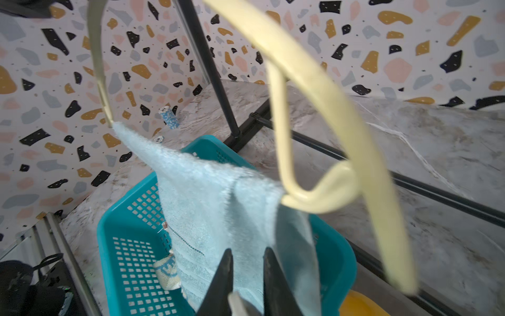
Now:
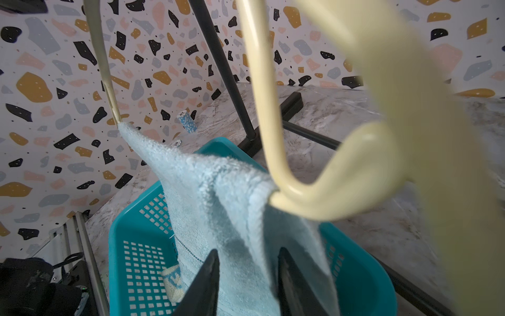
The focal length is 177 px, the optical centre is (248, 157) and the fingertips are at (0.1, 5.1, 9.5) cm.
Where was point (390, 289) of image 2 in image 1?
[353, 260]
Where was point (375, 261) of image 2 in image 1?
[344, 239]
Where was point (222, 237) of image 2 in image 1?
[232, 227]
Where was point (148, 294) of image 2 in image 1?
[142, 284]
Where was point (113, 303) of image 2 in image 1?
[111, 296]
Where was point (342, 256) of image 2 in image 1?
[317, 236]
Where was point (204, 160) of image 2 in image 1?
[224, 169]
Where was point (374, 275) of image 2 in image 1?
[342, 249]
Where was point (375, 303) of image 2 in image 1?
[342, 269]
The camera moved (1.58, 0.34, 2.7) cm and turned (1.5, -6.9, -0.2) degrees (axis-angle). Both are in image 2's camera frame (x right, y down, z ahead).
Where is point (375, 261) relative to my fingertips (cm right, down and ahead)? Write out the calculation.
Match in image 1: (344, 239)
Lens distortion: small
Corrected for the turn = (344, 239) rotated by (-1.5, 6.9, 0.2) degrees = (375, 252)
Parallax in y = 252 - 261 = -9 px, too small to triangulate
Depth ≈ 16.4 cm
Right of the camera ≈ 11.8 cm
Down from the camera ≈ 9.0 cm
Offset = (right, down, depth) - fingertips = (11.8, 9.0, 16.4) - (0.1, 5.1, 9.5) = (11.7, 3.9, 6.9) cm
Would the fingertips close on that exact spot? no
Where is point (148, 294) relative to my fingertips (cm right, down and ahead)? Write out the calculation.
Match in image 1: (142, 284)
Lens distortion: small
Corrected for the turn = (142, 284) rotated by (-1.5, 6.9, 0.2) degrees = (167, 283)
Parallax in x = 167 - 148 = 19 px
Pixels from centre = 167 - 248 = -81 px
Depth = (focal length · move right - pixels from centre · move ahead) / parallax = (177 · 1.58 - (-81) · 2.7) / 19 = (279.66 - (-218.7)) / 19 = 498.36 / 19 = 26.2 cm
Right of the camera ≈ -14.8 cm
Down from the camera ≈ 19.0 cm
Offset = (right, down, depth) - fingertips = (-14.8, 19.0, 26.2) - (0.1, 5.1, 9.5) = (-14.9, 13.9, 16.7) cm
Would the fingertips close on that exact spot? no
